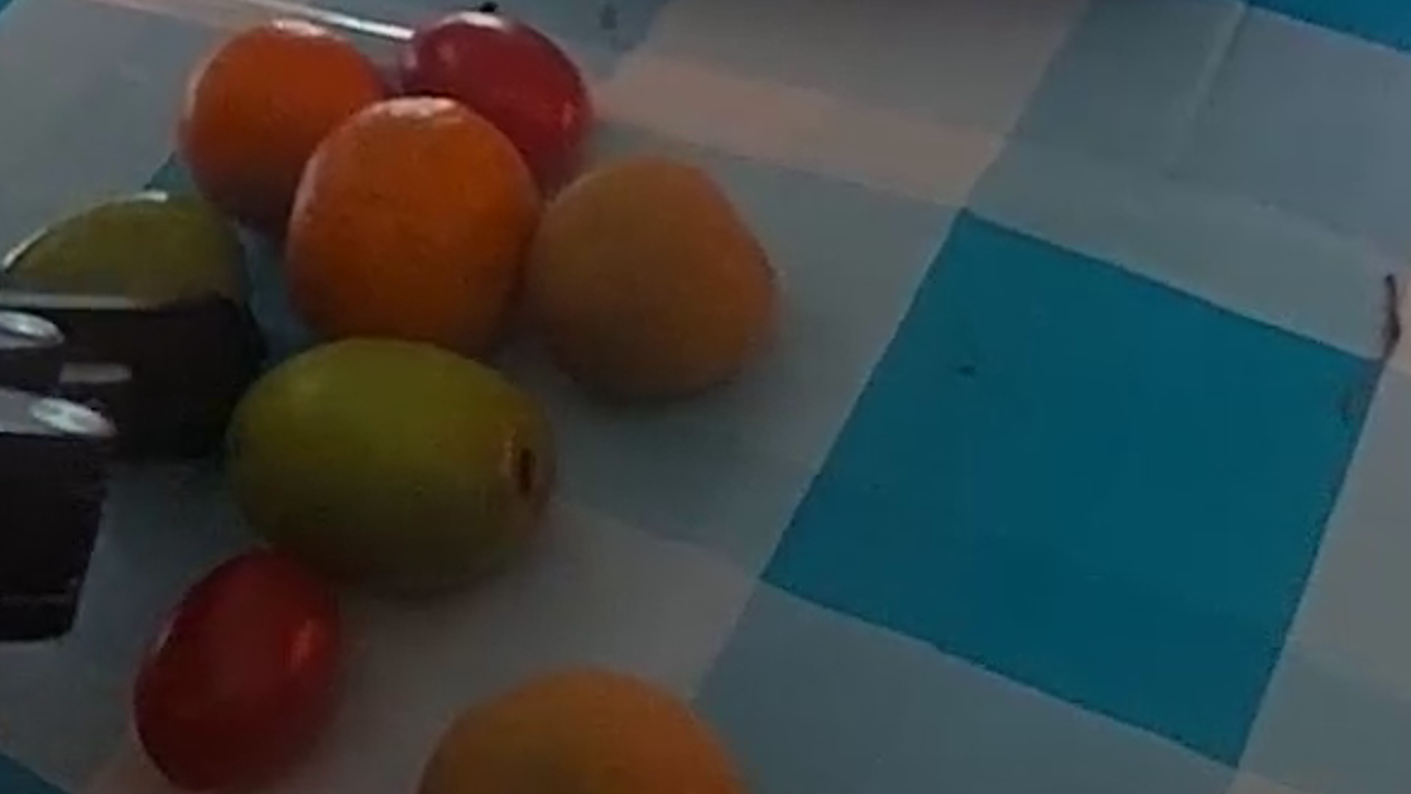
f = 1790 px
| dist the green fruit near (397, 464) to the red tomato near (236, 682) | 29 mm |
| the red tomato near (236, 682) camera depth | 183 mm |
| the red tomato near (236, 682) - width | 20 mm |
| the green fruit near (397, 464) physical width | 35 mm |
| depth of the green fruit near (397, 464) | 188 mm |
